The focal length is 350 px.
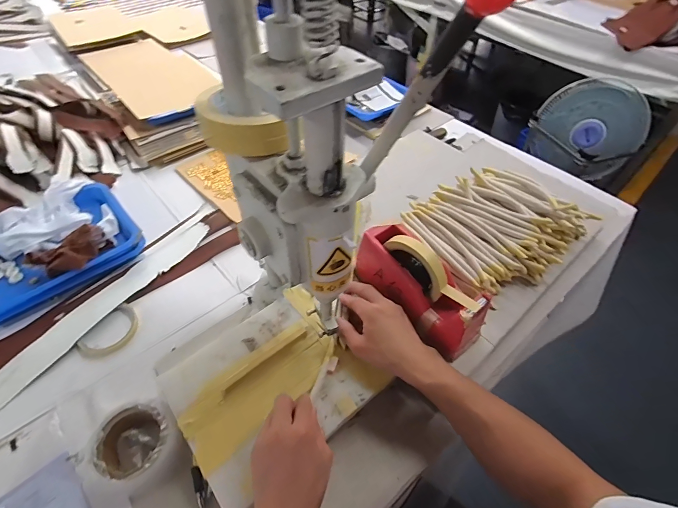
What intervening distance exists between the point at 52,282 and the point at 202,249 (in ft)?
0.75

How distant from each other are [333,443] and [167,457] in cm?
20.6

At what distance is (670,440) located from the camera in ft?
3.38

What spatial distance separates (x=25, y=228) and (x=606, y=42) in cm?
191.7

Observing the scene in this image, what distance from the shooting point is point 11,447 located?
45.1 cm

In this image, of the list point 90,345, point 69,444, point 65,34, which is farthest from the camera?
point 65,34

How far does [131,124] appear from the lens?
2.781 ft

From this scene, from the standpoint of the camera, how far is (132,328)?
1.858ft

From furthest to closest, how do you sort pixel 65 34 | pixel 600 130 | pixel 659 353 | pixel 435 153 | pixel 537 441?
1. pixel 600 130
2. pixel 65 34
3. pixel 659 353
4. pixel 435 153
5. pixel 537 441

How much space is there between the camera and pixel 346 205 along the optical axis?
29.6cm

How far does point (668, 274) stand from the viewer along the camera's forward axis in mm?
1016

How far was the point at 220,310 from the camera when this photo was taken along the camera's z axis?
60.2cm

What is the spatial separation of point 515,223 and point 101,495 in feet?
2.22

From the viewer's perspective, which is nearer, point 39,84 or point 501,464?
point 501,464

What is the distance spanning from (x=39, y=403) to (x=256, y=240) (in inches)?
16.87

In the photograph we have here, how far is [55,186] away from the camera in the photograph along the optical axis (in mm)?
677

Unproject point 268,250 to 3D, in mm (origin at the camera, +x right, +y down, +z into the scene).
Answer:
(-69, -4, 343)

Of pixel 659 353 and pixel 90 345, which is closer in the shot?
pixel 90 345

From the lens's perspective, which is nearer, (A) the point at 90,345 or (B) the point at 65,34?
(A) the point at 90,345

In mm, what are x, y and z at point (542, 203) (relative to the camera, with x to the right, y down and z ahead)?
(330, -82, 572)

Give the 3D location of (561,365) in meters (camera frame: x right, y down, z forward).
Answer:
(0.771, 0.387, 1.221)

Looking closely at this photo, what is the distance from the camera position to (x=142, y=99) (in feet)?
2.76

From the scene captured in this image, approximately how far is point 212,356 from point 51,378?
0.25 metres
